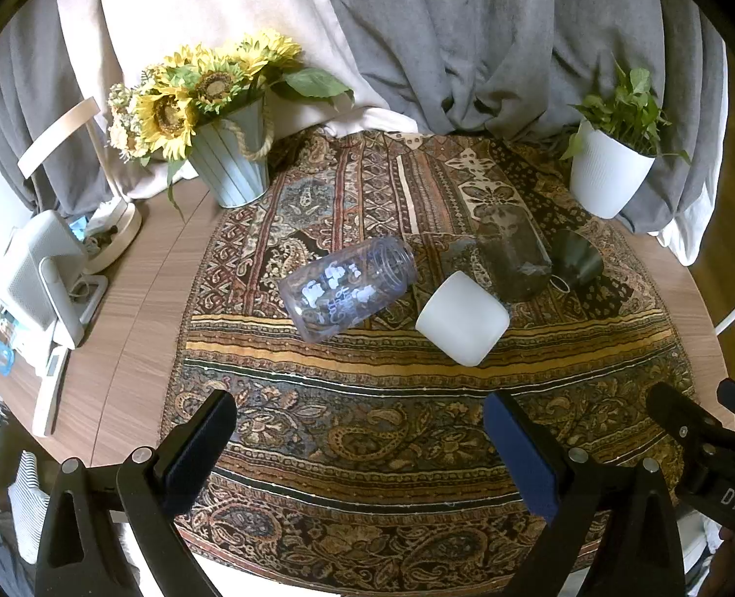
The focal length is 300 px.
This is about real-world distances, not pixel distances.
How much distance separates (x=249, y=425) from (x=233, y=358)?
75 millimetres

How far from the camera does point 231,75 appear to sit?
0.781ft

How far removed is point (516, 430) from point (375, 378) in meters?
0.195

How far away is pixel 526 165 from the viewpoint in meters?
0.457

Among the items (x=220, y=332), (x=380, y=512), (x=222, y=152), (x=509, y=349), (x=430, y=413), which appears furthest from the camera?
(x=222, y=152)

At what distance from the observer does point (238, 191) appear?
1.354 feet

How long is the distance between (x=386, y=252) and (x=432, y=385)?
0.129m

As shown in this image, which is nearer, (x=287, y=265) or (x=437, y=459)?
(x=437, y=459)

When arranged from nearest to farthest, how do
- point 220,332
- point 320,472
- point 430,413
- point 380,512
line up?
point 380,512, point 320,472, point 430,413, point 220,332

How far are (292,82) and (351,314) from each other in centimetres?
33.4

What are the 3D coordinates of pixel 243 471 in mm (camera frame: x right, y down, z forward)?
(-110, 154, 218)

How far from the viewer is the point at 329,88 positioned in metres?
0.360

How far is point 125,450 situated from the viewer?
0.220 meters

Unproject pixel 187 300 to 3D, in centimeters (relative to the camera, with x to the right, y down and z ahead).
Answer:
(-23.1, 0.1, 33.6)

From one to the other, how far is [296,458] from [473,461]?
15.1 cm

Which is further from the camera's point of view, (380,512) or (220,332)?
(220,332)

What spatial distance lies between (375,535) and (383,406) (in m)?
0.116

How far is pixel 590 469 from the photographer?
0.055 m

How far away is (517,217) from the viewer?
0.295m

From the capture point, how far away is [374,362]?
277mm

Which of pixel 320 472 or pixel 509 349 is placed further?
pixel 509 349

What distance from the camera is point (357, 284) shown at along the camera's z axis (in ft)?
0.859

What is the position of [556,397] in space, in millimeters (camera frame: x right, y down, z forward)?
(185, 95, 240)
